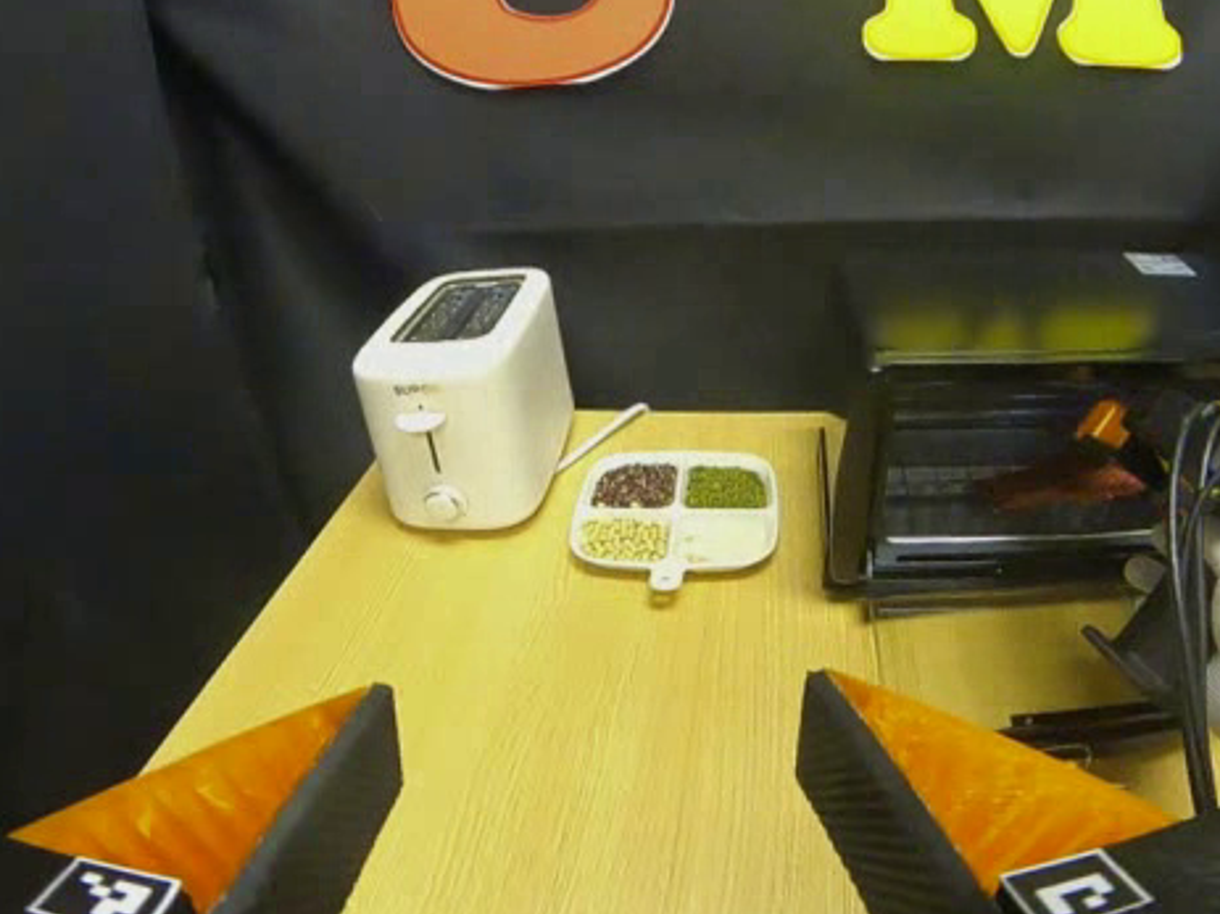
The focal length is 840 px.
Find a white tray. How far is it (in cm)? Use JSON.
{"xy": [712, 541], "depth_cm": 57.2}
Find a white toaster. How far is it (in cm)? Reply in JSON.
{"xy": [467, 409], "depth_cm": 56.7}
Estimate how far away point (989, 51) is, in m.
0.686
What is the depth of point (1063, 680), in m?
0.418
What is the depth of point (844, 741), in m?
0.118
